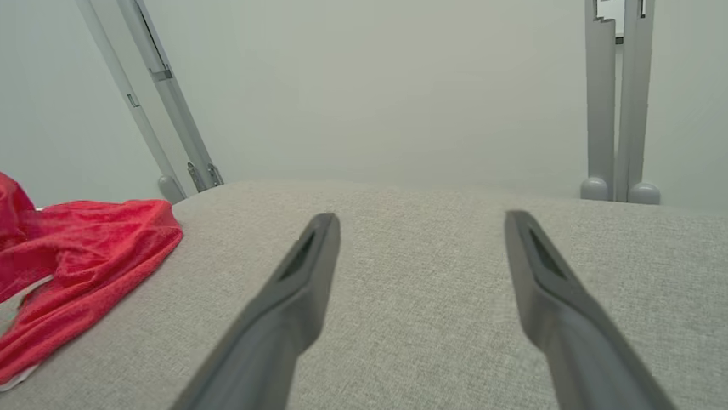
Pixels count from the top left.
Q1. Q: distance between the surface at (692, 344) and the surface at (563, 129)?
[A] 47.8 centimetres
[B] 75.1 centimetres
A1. [A]

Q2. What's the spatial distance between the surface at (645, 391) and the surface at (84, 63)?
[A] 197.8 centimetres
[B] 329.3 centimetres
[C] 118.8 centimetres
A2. [C]

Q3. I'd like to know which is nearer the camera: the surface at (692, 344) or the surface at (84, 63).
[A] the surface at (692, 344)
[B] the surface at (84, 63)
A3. [A]

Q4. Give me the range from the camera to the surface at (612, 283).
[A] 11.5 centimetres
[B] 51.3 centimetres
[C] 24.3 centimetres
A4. [C]

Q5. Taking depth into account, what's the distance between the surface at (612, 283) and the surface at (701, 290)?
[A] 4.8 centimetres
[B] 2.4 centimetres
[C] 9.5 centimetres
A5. [A]

